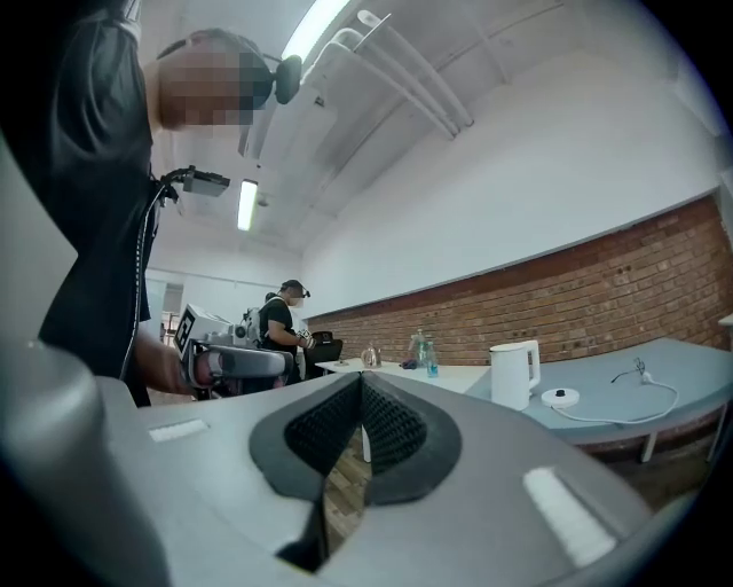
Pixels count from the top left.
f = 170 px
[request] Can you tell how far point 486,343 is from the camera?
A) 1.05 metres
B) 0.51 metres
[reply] A
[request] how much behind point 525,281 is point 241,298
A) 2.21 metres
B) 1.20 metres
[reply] A
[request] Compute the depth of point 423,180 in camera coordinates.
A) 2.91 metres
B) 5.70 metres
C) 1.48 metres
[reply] C
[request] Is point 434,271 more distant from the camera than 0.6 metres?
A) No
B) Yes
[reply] B
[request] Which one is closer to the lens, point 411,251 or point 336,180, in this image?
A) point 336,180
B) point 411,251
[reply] B
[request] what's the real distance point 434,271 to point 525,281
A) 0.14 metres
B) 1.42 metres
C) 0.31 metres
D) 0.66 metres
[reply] D
